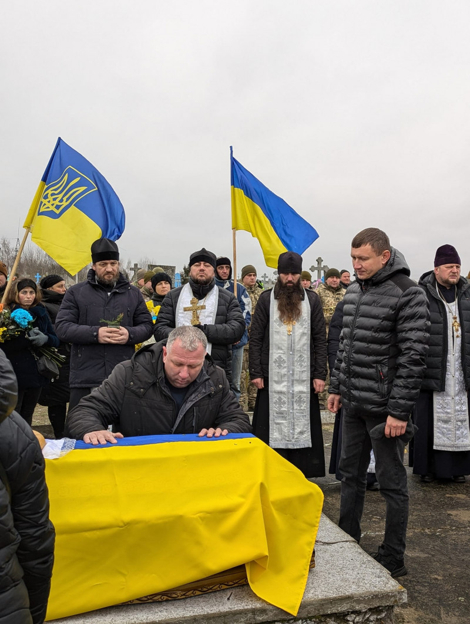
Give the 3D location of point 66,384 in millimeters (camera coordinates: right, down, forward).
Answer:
(-2076, 891, 6598)

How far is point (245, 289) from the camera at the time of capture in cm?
822

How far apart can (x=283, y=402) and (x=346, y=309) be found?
6.40ft

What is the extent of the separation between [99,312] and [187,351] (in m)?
1.96

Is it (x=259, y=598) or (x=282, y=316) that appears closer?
(x=259, y=598)

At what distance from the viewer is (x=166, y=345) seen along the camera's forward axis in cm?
340

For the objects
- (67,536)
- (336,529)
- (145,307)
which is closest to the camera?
(67,536)

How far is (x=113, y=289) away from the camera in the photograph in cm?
502

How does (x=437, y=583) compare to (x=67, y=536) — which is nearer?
(x=67, y=536)

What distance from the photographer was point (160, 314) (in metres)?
5.36

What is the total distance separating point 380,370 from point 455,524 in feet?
5.84

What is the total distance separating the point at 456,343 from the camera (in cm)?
526

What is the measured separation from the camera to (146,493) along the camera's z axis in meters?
2.52

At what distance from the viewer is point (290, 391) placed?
5418mm

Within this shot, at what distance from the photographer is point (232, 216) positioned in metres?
6.72

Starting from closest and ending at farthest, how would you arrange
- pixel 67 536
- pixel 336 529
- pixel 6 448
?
pixel 6 448 → pixel 67 536 → pixel 336 529

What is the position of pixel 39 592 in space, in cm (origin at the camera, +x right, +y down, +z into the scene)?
(-64, 92, 175)

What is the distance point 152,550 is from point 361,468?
1.84 m

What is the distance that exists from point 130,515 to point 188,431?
37.0 inches

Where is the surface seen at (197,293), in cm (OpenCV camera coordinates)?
(-38, -18, 533)

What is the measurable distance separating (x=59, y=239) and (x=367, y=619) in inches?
182

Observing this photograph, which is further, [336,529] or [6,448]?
[336,529]

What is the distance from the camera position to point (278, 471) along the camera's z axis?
2803 mm
